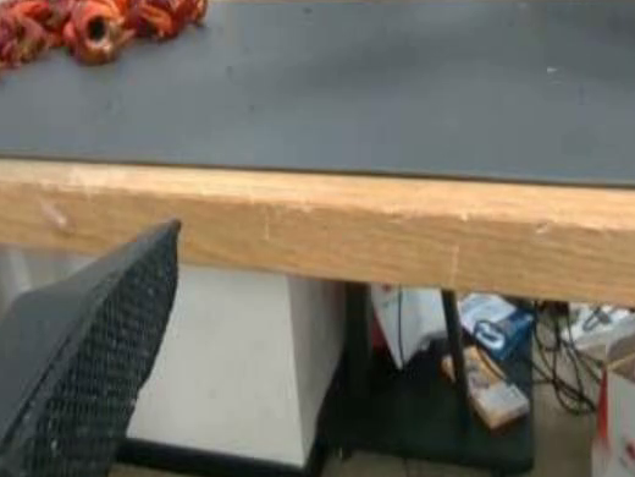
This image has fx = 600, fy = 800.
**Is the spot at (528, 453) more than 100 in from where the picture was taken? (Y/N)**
N

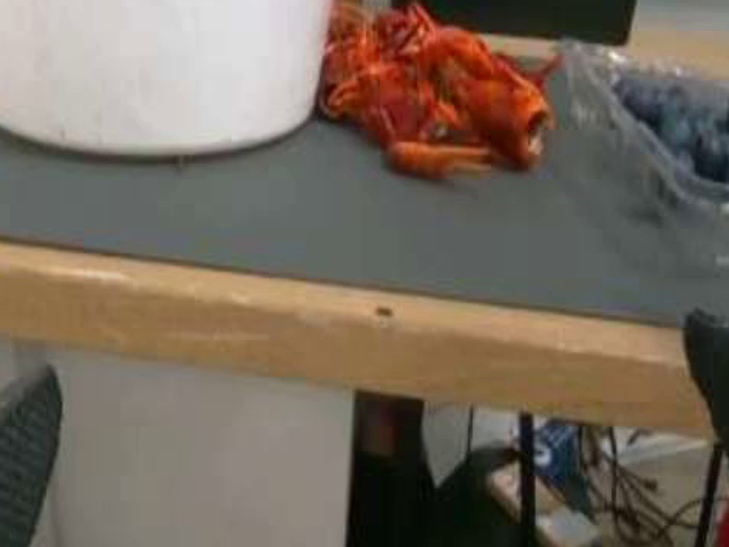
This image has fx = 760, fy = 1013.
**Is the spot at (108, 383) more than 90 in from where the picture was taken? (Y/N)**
N

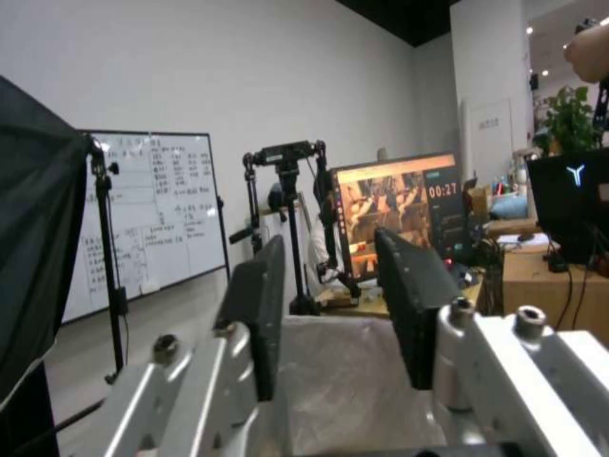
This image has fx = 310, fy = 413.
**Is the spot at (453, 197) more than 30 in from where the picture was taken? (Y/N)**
Y

